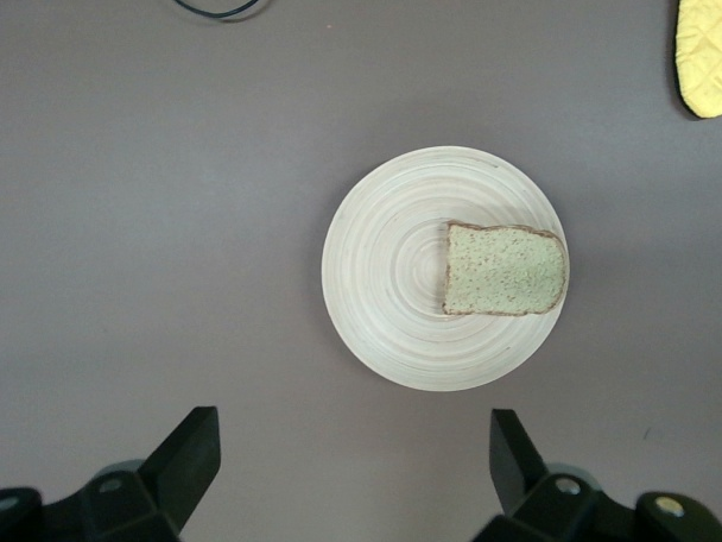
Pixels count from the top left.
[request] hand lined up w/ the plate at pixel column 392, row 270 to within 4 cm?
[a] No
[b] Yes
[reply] [b]
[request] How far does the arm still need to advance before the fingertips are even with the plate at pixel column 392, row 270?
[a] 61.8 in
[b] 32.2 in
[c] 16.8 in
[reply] [c]
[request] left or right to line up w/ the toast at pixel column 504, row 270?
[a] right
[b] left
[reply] [a]
